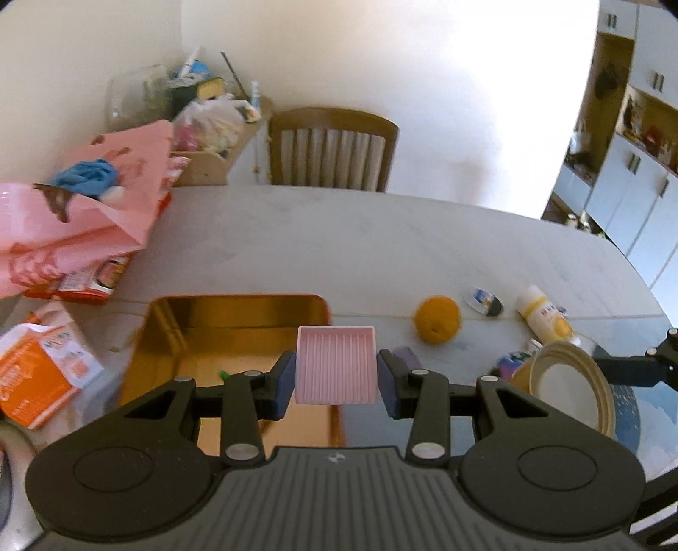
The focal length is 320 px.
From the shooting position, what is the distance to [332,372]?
0.144 m

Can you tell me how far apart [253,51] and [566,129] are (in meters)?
1.326

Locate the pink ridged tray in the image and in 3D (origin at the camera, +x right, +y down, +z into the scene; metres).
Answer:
(335, 365), at (0.000, 0.039, 0.146)

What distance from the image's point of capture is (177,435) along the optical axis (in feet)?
0.201

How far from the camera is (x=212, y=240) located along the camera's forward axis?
456mm

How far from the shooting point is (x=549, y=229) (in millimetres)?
584

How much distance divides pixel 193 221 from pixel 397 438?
17.64 inches

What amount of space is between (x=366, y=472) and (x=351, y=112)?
1.118m

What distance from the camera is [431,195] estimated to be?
1282mm

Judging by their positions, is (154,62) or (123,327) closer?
(123,327)

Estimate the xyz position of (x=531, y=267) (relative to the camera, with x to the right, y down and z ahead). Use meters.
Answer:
(0.338, -0.026, 0.474)

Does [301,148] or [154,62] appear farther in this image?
[301,148]

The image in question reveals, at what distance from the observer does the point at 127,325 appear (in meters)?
0.328

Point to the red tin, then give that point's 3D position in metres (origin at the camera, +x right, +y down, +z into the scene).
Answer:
(237, 335), at (-0.108, 0.058, 0.333)

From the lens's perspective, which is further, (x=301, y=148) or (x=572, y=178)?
(x=572, y=178)

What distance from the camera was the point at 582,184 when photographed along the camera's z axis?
6.808 ft

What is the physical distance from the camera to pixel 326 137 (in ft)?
3.492

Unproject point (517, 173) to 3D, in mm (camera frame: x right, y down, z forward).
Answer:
(807, -488, 1187)

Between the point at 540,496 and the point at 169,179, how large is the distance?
469mm
